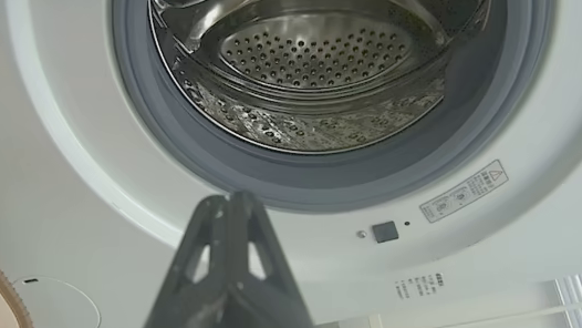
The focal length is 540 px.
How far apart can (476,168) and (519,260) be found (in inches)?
4.33

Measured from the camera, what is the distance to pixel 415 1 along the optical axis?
0.778m

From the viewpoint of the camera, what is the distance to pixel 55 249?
1.883 feet

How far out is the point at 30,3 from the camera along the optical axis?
439 mm

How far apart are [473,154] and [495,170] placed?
2.8 centimetres

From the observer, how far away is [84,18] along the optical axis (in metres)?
0.447

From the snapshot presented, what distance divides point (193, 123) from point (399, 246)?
9.62 inches

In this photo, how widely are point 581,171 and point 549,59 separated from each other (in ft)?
0.352

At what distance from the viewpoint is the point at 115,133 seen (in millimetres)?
507

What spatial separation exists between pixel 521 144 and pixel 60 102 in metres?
0.418

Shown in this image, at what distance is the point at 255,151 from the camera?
1.852ft

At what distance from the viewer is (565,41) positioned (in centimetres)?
44.3

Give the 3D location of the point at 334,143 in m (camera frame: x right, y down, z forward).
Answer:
(0.044, -0.021, 0.572)

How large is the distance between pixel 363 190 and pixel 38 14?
1.096 feet

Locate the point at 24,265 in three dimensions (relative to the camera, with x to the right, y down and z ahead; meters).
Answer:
(-0.304, 0.116, 0.592)

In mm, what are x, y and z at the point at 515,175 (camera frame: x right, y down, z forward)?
(203, 11, 515)

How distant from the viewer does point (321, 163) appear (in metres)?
0.565

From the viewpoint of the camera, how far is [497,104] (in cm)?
47.4
